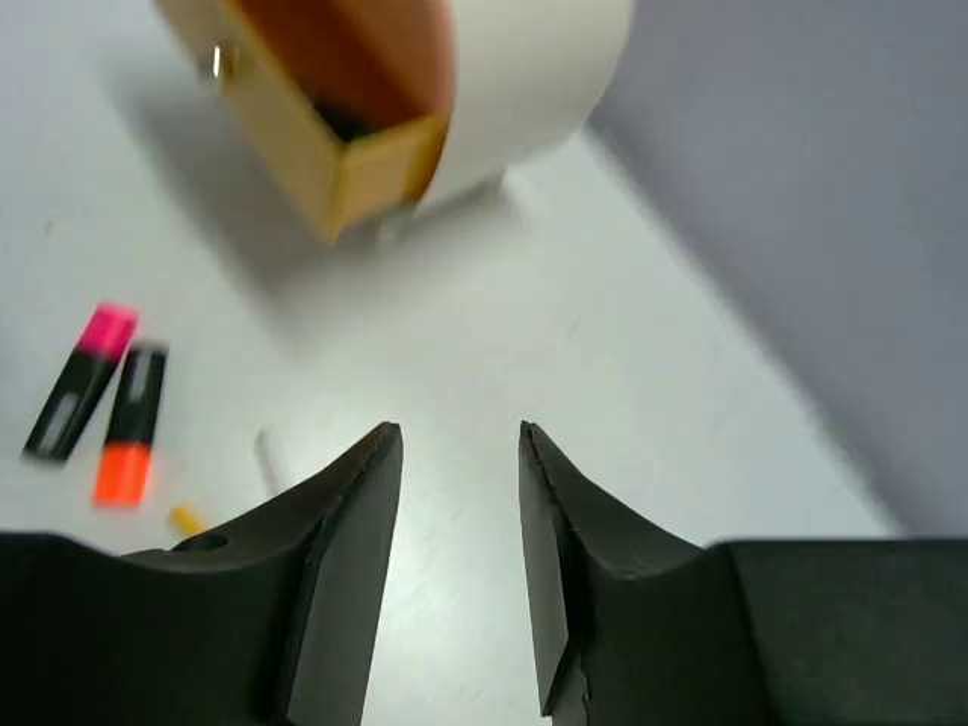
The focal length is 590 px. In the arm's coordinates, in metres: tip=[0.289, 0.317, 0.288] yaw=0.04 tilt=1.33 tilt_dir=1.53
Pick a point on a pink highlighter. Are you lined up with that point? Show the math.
Pink highlighter: at (99, 351)
Spot straight below the gripper: (347, 563)
Gap right in the image ~ -0.172 m
Gap up in the image ~ 0.121 m
Image right, in the arm's axes = (cos(yaw), sin(yaw)) = (cos(0.04), sin(0.04)) = (0.999, 0.040)
Image up, in the arm's axes = (-sin(yaw), cos(yaw)) = (-0.040, 0.999)
Move = gap right * image right + gap up * image up = -0.172 * (0.999, 0.040) + 0.121 * (-0.040, 0.999) = (-0.177, 0.114) m
New position = tip + move = (0.289, 0.317) + (-0.177, 0.114) = (0.112, 0.431) m
Length of the move = sqrt((-0.177)**2 + 0.114**2) = 0.211 m
Lined up (within 0.02 m)? 0.211 >= 0.02, so no
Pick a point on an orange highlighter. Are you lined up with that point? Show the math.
Orange highlighter: at (126, 460)
Spot straight below the gripper: (347, 563)
Gap right in the image ~ -0.141 m
Gap up in the image ~ 0.052 m
Image right, in the arm's axes = (cos(yaw), sin(yaw)) = (cos(0.04), sin(0.04)) = (0.999, 0.040)
Image up, in the arm's axes = (-sin(yaw), cos(yaw)) = (-0.040, 0.999)
Move = gap right * image right + gap up * image up = -0.141 * (0.999, 0.040) + 0.052 * (-0.040, 0.999) = (-0.143, 0.046) m
New position = tip + move = (0.289, 0.317) + (-0.143, 0.046) = (0.146, 0.363) m
Length of the move = sqrt((-0.143)**2 + 0.046**2) = 0.150 m
Lined up (within 0.02 m)? 0.150 >= 0.02, so no
